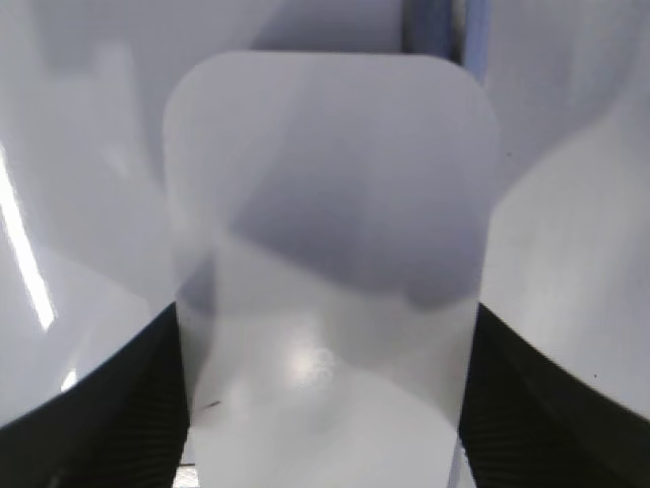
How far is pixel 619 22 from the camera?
0.380 ft

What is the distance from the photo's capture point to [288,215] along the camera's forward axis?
0.309ft

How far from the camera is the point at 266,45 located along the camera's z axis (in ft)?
0.379

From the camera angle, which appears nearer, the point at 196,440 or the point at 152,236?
the point at 196,440

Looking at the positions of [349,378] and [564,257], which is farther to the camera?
[564,257]

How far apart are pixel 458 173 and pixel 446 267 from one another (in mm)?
18

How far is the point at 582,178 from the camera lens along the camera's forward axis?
132 mm

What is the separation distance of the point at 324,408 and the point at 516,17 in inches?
3.86

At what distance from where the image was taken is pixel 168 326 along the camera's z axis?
0.330ft

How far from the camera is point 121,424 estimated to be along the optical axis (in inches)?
2.93

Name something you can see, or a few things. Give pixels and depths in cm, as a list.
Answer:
- eraser [330,234]: 9.5 cm

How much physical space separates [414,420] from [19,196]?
4.49 inches

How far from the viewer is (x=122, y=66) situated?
11.8 centimetres

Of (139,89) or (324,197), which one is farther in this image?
(139,89)

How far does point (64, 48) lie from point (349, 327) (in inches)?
3.58

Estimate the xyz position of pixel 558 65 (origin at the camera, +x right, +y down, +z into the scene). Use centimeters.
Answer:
(5.5, -3.8, 12.0)

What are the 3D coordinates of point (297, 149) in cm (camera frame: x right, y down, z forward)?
(-0.6, -1.4, 9.1)

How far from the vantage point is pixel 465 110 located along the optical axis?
9.0cm
